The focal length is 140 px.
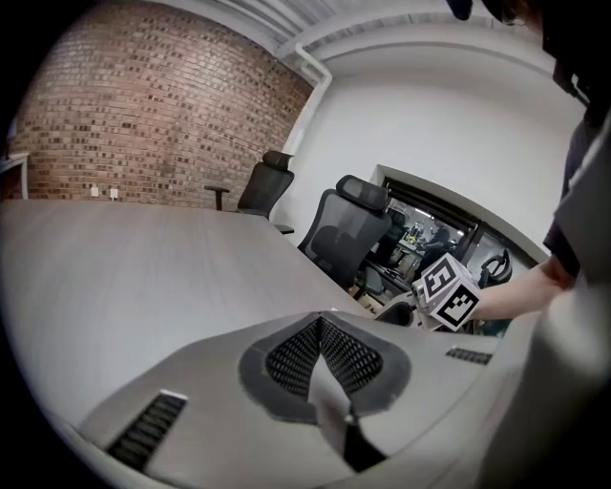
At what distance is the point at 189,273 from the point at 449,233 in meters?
1.558

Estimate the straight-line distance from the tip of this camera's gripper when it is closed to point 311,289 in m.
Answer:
0.211

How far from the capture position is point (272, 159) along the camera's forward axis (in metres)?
1.167

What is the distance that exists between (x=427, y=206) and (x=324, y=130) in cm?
134.4

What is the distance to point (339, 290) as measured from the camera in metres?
0.351

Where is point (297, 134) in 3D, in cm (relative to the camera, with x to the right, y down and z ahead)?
(-20.5, -111.4, 132.0)

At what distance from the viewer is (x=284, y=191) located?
115.8 centimetres

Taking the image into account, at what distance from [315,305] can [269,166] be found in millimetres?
1286

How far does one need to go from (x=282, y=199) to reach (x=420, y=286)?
180.7 cm

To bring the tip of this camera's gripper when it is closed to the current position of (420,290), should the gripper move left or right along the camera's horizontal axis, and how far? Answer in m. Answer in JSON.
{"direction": "right", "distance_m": 0.163}

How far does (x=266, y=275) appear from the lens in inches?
11.51

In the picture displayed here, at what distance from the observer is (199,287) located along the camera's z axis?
0.616 feet

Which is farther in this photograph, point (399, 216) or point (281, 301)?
point (399, 216)

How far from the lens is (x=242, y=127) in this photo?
1256 mm

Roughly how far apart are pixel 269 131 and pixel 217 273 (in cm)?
192.9

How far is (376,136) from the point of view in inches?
41.33

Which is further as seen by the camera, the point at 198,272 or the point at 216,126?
the point at 216,126

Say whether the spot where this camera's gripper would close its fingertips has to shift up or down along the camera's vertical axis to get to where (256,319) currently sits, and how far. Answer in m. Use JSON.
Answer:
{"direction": "down", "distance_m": 0.068}

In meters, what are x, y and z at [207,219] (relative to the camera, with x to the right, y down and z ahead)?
(-0.342, -0.062, 0.385)

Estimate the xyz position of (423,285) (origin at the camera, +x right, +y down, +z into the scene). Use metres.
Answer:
(0.171, 0.074, 0.193)

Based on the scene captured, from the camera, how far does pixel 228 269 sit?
254mm

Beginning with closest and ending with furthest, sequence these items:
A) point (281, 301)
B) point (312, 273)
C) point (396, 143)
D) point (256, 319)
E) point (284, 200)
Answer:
1. point (256, 319)
2. point (281, 301)
3. point (312, 273)
4. point (396, 143)
5. point (284, 200)

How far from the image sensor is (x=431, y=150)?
79.2 cm

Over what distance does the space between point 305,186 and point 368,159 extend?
2.354ft

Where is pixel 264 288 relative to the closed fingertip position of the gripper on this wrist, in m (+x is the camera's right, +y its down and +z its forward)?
(-0.106, 0.041, 0.145)

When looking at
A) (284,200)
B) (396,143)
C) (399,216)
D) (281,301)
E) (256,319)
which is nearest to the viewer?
(256,319)
